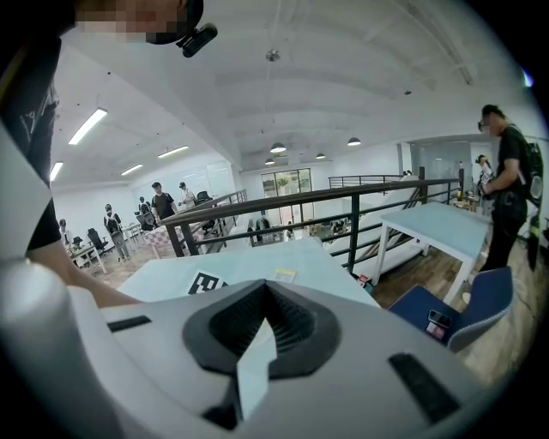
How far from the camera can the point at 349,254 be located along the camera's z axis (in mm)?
1101

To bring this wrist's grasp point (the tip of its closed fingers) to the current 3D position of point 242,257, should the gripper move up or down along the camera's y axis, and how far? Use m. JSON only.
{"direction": "down", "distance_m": 0.157}

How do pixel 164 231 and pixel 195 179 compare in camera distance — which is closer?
pixel 164 231

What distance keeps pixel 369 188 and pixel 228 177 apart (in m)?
4.571

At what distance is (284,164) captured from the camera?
6.188 m

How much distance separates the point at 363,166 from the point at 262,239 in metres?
5.670

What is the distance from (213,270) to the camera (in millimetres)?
598

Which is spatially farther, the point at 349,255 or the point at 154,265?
the point at 349,255

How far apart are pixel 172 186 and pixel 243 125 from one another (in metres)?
3.513

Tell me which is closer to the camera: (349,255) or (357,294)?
(357,294)

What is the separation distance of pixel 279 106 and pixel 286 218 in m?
5.519

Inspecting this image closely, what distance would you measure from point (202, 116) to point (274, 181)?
4898mm

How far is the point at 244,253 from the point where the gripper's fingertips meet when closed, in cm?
65.0

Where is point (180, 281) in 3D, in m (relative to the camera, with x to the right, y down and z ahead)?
(-0.415, 0.299, 0.519)

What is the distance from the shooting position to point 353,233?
3.379ft

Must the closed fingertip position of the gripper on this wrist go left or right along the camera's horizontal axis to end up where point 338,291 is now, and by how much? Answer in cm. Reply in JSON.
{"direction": "right", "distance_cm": 24.4}

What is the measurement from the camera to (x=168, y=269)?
617 millimetres

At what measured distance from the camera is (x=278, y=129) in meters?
4.618

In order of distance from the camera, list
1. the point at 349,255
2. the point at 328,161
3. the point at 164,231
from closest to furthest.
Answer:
the point at 349,255 → the point at 164,231 → the point at 328,161

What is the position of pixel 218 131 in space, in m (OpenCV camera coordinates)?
(-1.059, -1.901, 2.400)

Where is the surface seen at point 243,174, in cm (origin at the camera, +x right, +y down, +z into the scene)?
(-118.3, -220.0, 610.9)

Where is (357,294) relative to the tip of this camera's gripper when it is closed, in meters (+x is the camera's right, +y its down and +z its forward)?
(0.295, 0.188, 0.226)

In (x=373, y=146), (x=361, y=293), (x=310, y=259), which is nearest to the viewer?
(x=361, y=293)

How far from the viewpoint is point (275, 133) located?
4880 mm

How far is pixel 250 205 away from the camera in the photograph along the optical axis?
0.865m

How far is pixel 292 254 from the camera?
64.2cm

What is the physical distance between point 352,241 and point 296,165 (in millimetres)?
5787
